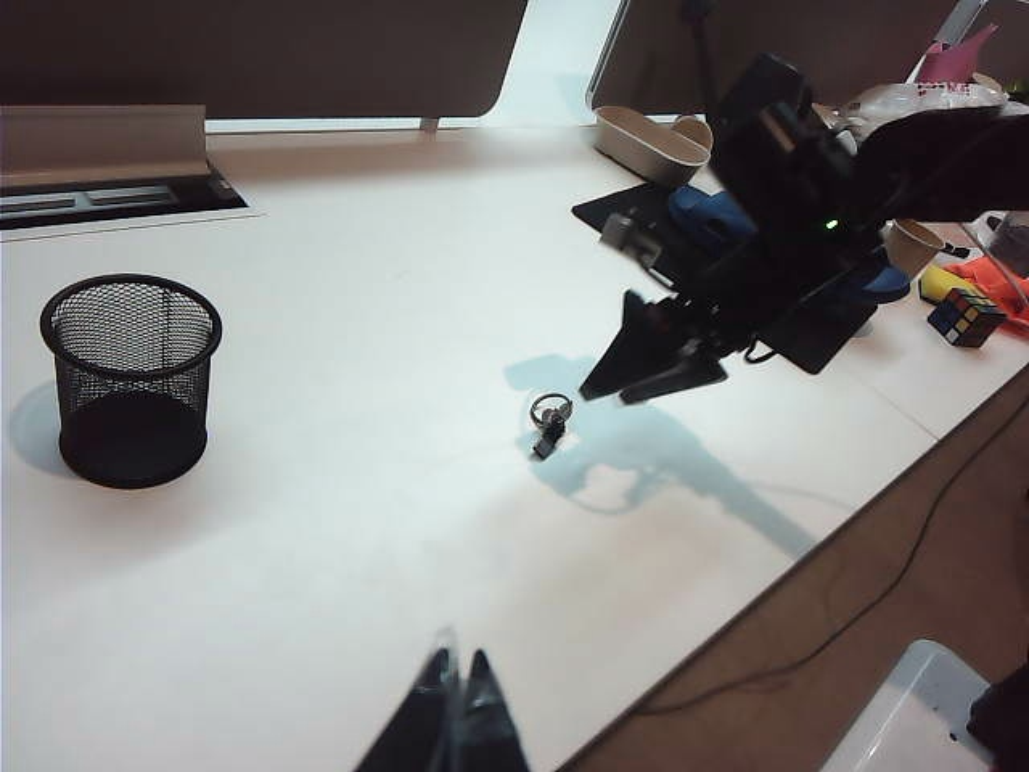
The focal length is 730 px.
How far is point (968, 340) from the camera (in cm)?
101.0
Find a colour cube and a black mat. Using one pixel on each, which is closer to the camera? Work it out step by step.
Colour cube: at (967, 312), depth ≈ 100.1 cm
Black mat: at (803, 328), depth ≈ 88.7 cm
Depths: 88.7 < 100.1
Closer to the camera: black mat
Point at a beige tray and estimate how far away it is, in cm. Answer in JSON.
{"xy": [653, 140], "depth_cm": 115.5}
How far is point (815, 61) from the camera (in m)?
1.466
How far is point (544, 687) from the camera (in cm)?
43.2
